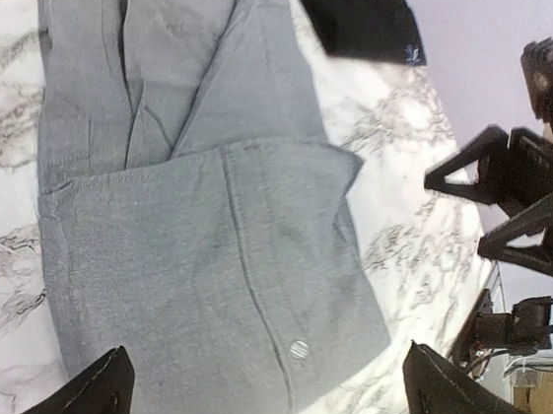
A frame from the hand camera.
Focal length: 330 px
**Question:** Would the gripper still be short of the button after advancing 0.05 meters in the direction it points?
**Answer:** Yes

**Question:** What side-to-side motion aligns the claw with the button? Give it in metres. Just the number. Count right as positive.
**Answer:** 0.027

